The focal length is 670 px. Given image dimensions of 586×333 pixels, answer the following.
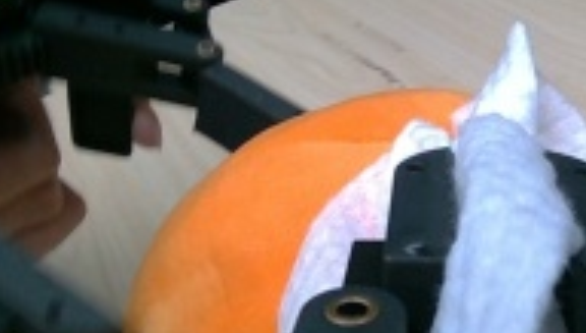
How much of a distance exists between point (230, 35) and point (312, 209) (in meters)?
0.379

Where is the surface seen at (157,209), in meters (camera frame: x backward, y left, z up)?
(-0.347, 0.065, -0.021)

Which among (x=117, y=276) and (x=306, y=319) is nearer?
(x=306, y=319)

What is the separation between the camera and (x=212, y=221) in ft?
0.432

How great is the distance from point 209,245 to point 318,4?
0.396 m

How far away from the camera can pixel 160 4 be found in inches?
8.25

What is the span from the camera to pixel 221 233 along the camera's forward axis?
128mm

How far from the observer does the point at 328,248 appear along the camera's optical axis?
0.101m

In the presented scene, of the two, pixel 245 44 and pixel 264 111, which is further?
pixel 245 44

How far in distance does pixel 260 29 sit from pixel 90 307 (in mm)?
372

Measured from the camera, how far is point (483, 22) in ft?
1.380

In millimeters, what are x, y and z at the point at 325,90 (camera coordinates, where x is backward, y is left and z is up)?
(-399, -20, 46)

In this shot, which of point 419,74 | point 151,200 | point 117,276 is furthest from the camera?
point 419,74

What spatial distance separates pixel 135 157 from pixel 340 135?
261mm

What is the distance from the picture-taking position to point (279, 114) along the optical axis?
0.185 m

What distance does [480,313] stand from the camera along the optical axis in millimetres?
70

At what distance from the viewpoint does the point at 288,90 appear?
411 millimetres

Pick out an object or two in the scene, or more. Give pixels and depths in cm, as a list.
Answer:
- wipe (508, 187): 8.1 cm
